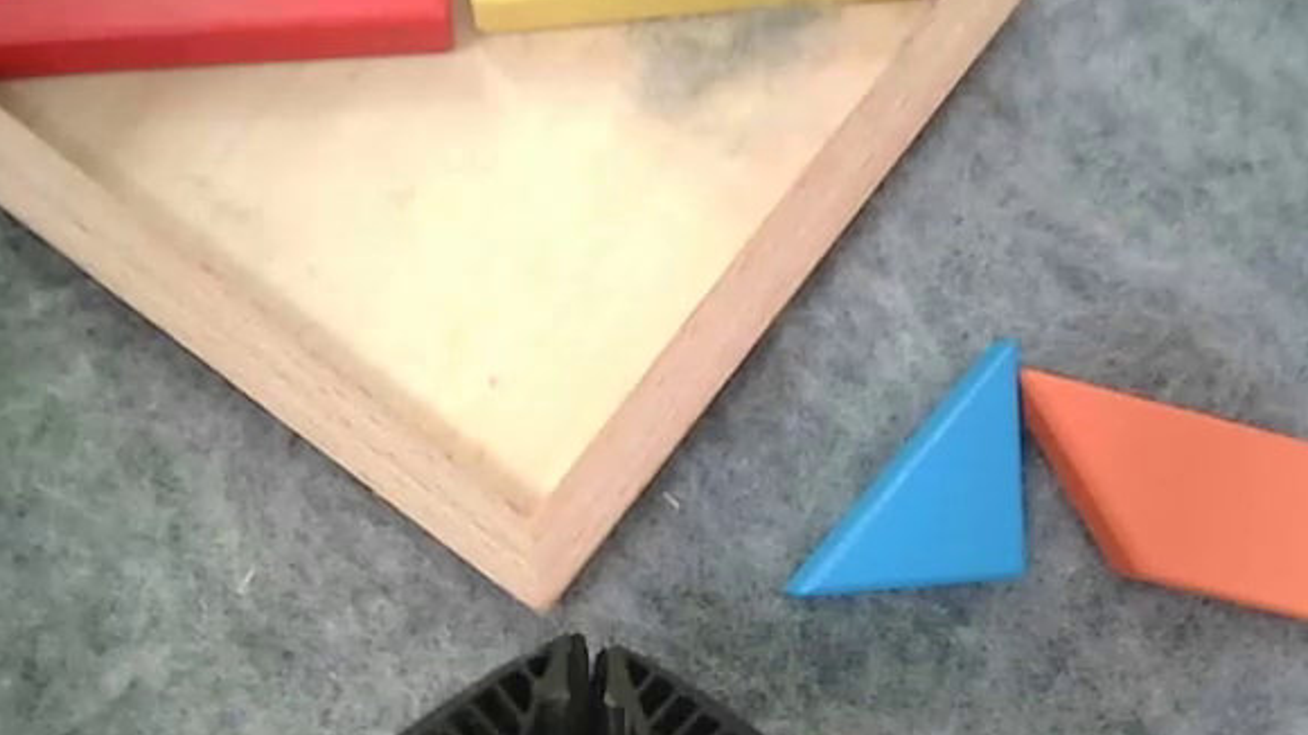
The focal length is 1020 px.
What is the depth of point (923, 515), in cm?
14.8
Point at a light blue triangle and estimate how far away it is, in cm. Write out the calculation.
Position in the image: (934, 508)
Opposite edges: (894, 461), (1023, 569)
Apparent size = √((1023 − 894)² + (569 − 461)²) = 168 px
Physical size ≈ 2.4 cm
Depth = focal length × physical size ÷ apparent size = 1020 × 2.4 ÷ 168 = 14.6 cm
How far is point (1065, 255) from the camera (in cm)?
16.1
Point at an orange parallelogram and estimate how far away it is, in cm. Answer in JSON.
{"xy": [1196, 499], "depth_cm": 15.0}
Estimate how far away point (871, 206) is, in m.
0.159
